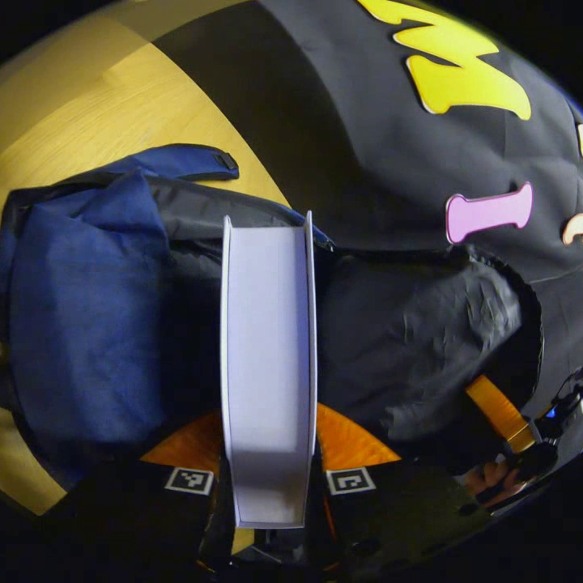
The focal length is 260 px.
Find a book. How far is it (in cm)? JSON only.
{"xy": [269, 364], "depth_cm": 10.4}
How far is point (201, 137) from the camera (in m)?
0.28
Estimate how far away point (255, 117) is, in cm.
33.9
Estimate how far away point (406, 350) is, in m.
0.18
